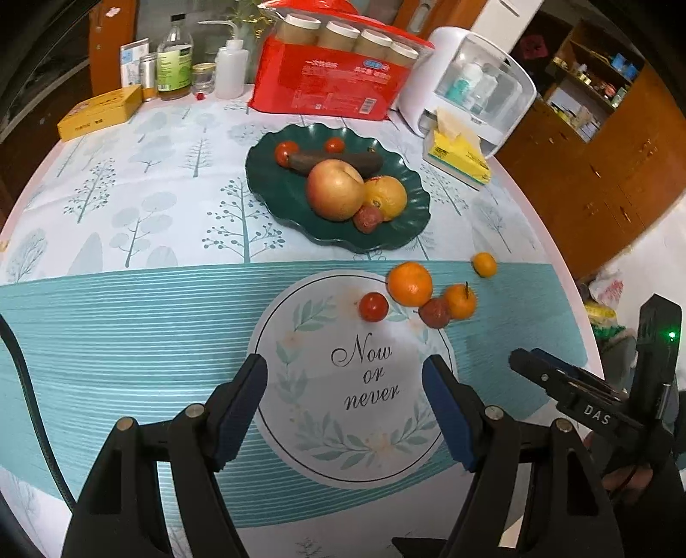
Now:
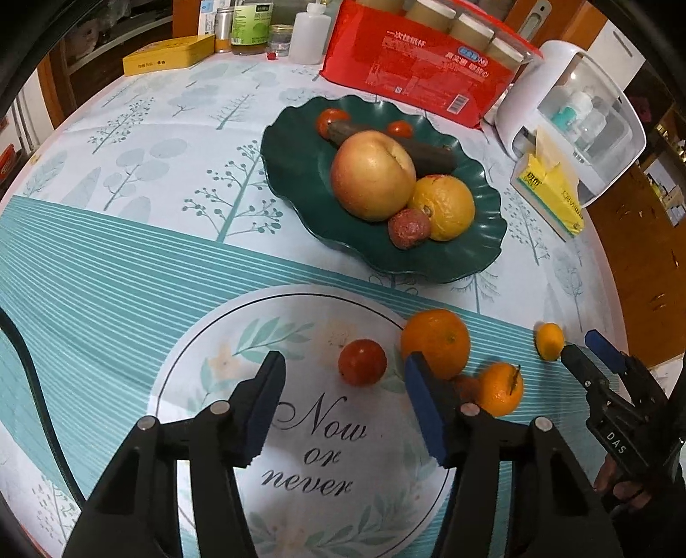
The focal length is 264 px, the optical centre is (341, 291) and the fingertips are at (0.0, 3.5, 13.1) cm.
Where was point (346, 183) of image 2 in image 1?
[327, 201]
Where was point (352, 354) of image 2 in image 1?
[365, 304]
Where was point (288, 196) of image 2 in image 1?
[288, 218]
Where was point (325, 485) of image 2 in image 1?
[383, 393]
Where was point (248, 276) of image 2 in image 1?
[279, 279]
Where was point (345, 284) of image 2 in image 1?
[341, 265]
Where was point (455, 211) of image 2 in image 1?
[395, 198]
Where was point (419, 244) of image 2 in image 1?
[377, 226]
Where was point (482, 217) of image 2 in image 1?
[411, 194]
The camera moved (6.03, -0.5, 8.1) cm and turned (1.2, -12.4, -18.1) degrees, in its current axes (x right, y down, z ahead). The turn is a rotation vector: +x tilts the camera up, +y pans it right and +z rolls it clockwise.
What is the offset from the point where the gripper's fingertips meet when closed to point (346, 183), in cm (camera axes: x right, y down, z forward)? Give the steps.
Same point in image 1: (327, 201)
Lens distortion: small
Without the rotation = (327, 201) rotated by (-1.2, 12.4, 18.1) degrees = (412, 214)
Disparity in x = 412 - 346 = 66 px
Pixels from centre = 412 - 341 = 71 px
Depth = (focal length × move right - pixels from centre × move ahead) / disparity = (264 × 6.03 - 71 × 8.1) / 66 = (1591.92 - 575.1) / 66 = 1016.82 / 66 = 15.4 cm
Right of the camera ≈ 0.3 cm
Down from the camera ≈ -6.7 cm
Offset = (right, down, depth) - fingertips = (0.3, -6.7, 15.4) - (0.0, 3.5, 13.1) = (0.3, -10.2, 2.3) cm
Is that point where the fingertips would close? no
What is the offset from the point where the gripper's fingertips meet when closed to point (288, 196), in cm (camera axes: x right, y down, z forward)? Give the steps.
Same point in image 1: (288, 218)
Lens distortion: small
Without the rotation = (288, 218) rotated by (-1.2, 12.4, 18.1) degrees = (369, 221)
Disparity in x = 369 - 288 = 81 px
Pixels from centre = 369 - 341 = 28 px
Depth = (focal length × move right - pixels from centre × move ahead) / disparity = (264 × 6.03 - 28 × 8.1) / 81 = (1591.92 - 226.8) / 81 = 1365.12 / 81 = 16.9 cm
Right of the camera ≈ -3.6 cm
Down from the camera ≈ -6.4 cm
Offset = (right, down, depth) - fingertips = (-3.6, -6.4, 16.9) - (0.0, 3.5, 13.1) = (-3.6, -9.9, 3.8) cm
Is that point where the fingertips would close? no
